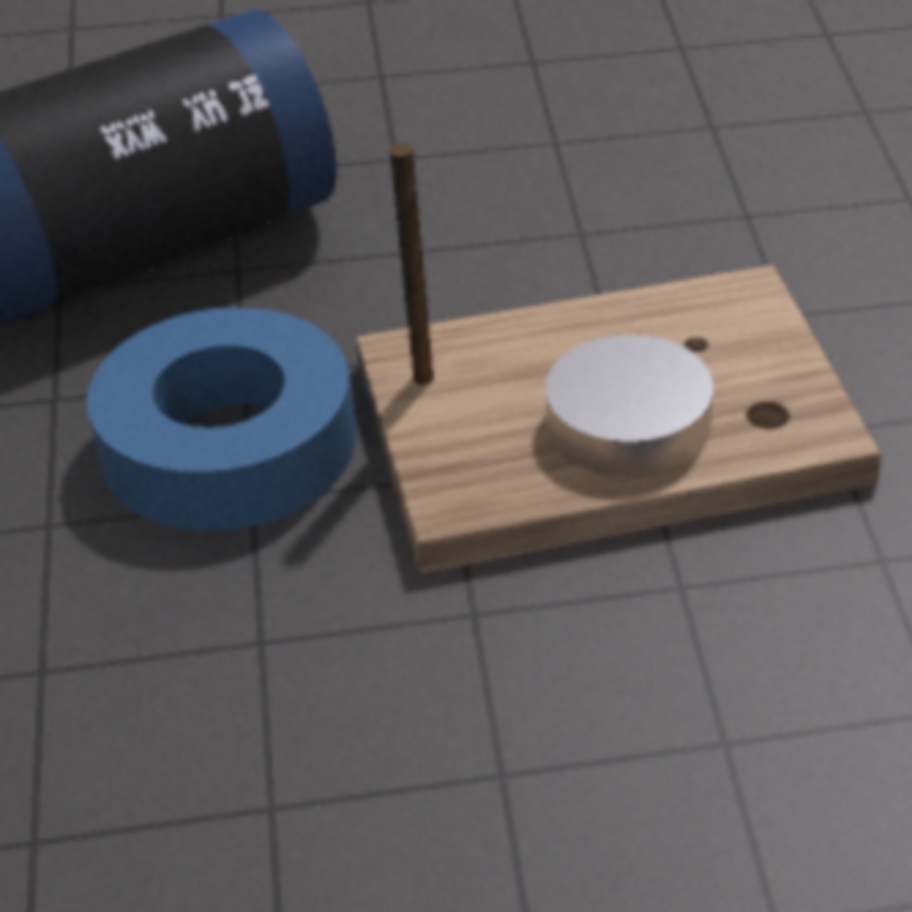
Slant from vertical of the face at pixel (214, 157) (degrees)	21
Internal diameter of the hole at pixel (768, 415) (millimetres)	11
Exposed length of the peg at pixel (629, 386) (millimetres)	11
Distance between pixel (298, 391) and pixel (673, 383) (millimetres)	91
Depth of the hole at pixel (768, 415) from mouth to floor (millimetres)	6
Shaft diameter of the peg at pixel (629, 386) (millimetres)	40
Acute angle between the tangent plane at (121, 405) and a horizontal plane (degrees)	0
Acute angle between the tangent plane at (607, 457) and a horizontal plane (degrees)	90
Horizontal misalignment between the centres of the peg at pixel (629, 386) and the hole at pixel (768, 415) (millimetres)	34
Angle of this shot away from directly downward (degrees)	49
